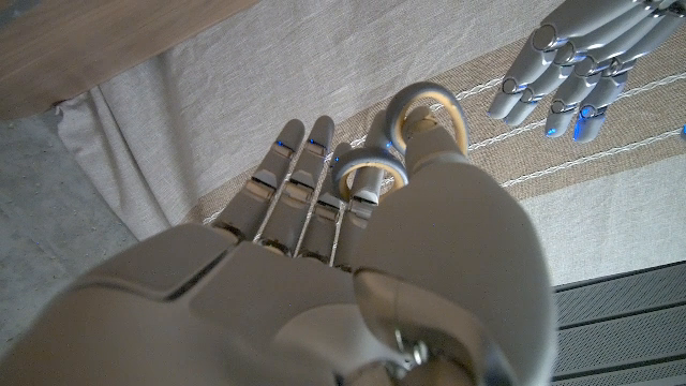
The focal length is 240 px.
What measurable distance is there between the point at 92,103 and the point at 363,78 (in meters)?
0.595

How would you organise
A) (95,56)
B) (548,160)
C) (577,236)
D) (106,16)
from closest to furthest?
(106,16) < (95,56) < (548,160) < (577,236)

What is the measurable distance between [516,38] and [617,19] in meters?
0.369

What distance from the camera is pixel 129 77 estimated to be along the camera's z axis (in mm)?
509

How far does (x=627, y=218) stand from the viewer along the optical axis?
0.559 meters

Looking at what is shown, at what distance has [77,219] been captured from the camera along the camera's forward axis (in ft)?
1.845

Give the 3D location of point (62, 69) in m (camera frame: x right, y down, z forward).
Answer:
(-0.469, -0.201, 0.394)

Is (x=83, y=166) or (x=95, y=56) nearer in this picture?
(x=95, y=56)

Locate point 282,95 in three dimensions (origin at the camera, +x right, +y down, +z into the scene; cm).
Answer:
(-13.9, -20.7, 50.9)

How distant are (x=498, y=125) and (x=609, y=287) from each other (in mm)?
1320

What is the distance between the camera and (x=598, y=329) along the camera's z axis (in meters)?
1.126

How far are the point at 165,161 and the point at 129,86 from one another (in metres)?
0.157

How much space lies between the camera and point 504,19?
0.432 m

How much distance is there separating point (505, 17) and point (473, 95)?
125 mm

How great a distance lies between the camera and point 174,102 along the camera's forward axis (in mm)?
531

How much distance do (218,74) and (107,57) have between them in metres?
0.169

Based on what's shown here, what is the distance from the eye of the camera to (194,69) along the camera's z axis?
1.630 ft

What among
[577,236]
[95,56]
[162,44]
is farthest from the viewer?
[577,236]

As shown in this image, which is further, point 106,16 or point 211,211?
point 211,211

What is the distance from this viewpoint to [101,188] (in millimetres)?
584

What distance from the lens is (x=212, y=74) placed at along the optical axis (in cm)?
49.9

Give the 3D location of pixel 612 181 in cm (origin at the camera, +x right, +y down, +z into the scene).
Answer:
(58.8, -4.0, 52.9)

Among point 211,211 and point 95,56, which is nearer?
point 95,56
